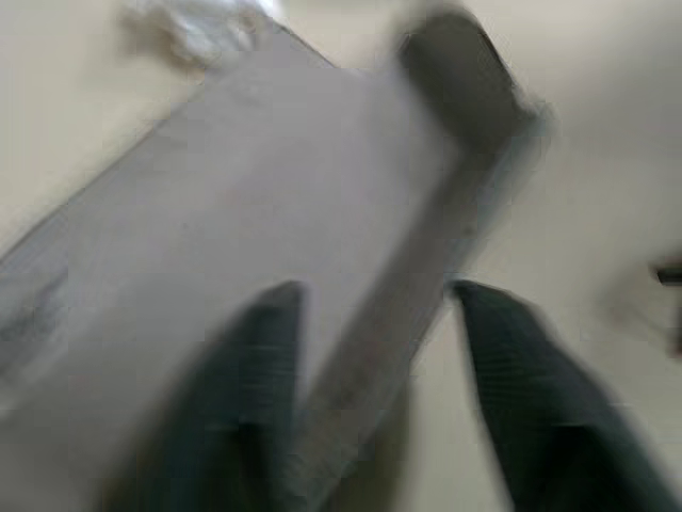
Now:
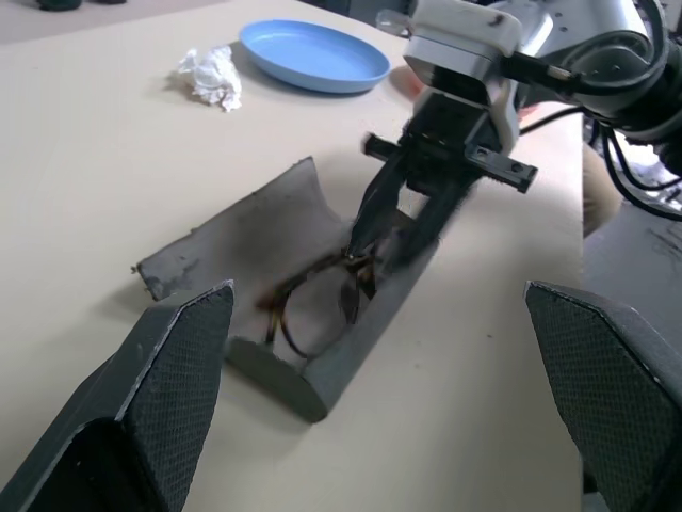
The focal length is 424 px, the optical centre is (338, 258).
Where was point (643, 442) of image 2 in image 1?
on the gripper
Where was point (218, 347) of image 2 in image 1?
on the gripper
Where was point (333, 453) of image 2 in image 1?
out of view
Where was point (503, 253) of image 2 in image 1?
out of view
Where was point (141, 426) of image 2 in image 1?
on the gripper
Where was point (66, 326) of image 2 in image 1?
out of view
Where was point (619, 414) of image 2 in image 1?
on the gripper
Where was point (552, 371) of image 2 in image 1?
on the gripper
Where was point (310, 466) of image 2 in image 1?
out of view
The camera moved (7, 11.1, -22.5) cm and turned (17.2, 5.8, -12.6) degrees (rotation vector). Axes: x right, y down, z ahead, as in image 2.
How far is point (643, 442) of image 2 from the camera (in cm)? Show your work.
In image 1: it moves with the camera, so can't triangulate
Depth ≈ 6.3 cm
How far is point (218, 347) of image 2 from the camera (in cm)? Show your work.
In image 1: it moves with the camera, so can't triangulate
Depth ≈ 9.2 cm
